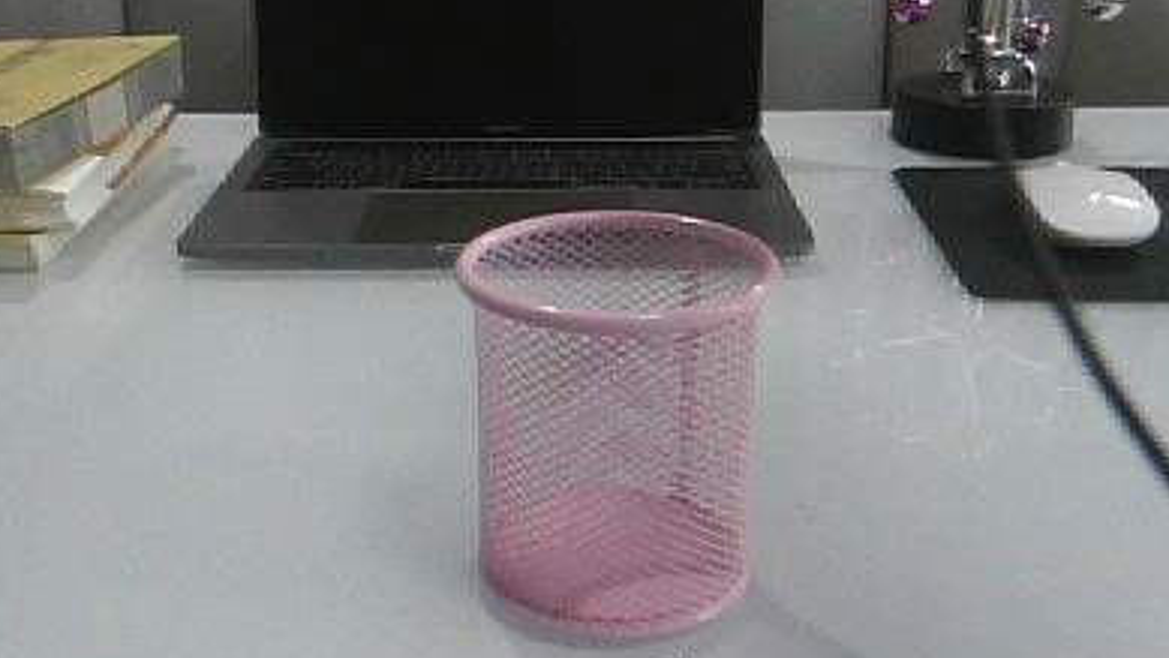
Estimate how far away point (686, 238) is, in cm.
44.2
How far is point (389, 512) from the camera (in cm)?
48.6
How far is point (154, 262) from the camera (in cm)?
70.0
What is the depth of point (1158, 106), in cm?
103.9
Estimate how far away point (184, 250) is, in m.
0.706
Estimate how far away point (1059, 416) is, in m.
0.545
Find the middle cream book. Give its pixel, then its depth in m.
(58, 196), 0.697 m
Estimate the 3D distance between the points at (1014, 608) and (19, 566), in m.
0.298
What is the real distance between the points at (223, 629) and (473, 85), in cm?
52.8
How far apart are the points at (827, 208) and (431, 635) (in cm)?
43.1
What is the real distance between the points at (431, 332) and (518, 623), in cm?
23.1
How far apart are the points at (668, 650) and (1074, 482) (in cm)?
17.4
